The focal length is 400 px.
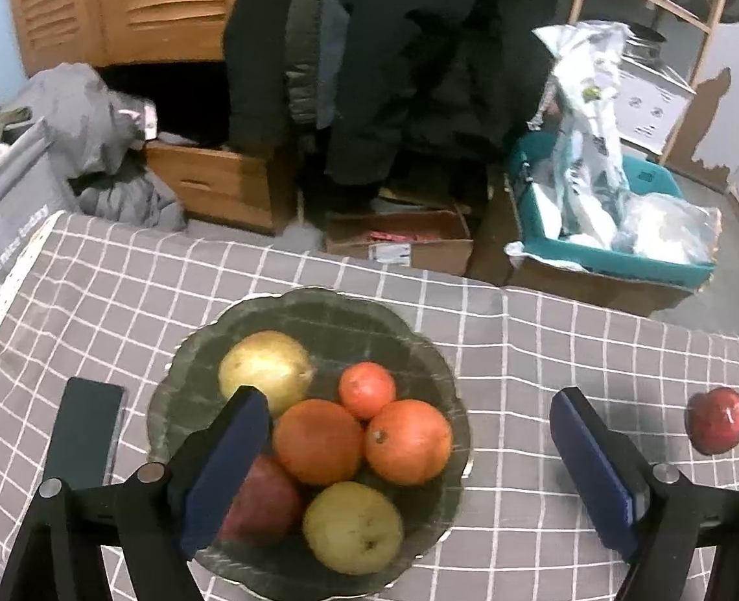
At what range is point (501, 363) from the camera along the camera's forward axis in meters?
0.330

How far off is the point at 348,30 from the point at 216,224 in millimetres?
631

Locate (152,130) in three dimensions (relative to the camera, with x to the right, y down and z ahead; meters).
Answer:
(-0.507, -0.377, 0.754)

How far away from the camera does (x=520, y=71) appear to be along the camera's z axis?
458mm

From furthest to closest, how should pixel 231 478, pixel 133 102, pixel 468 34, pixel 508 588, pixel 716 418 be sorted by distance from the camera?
pixel 133 102
pixel 468 34
pixel 716 418
pixel 508 588
pixel 231 478

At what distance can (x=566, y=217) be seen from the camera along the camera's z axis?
1.805 feet

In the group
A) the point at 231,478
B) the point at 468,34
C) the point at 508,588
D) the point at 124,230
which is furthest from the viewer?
the point at 468,34

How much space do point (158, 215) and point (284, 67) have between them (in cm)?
49.1

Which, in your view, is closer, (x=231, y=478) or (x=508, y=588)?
(x=231, y=478)

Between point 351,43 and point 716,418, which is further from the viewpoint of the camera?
point 351,43

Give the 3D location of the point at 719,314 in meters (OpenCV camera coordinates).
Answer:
(1.077, 0.061, 0.881)

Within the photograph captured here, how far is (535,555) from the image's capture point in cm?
24.0

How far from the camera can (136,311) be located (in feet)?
1.187

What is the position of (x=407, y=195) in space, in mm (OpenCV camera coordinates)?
(82, -233, 858)

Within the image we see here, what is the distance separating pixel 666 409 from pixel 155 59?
965mm

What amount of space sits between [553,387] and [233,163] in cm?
70.9

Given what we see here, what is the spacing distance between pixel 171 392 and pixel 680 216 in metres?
0.703

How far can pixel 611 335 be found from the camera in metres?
0.360

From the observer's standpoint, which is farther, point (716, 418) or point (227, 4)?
point (227, 4)

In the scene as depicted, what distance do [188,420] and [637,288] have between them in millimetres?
616

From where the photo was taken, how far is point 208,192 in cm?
82.5

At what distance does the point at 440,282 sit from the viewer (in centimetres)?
38.5

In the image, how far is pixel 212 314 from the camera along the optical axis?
0.365 meters
